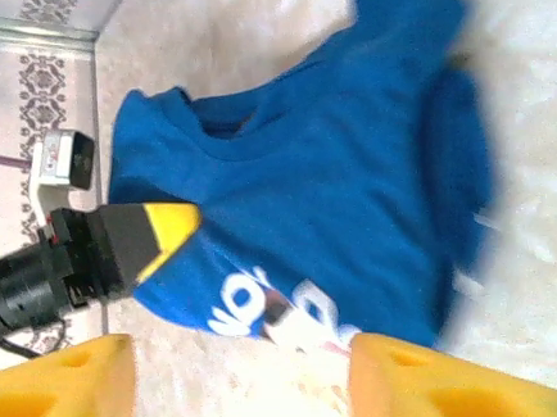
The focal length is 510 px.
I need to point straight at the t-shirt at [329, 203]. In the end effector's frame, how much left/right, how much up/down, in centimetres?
Right 4.3 cm, down 4.8 cm.
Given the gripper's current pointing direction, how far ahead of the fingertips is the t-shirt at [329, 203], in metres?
0.142 m.
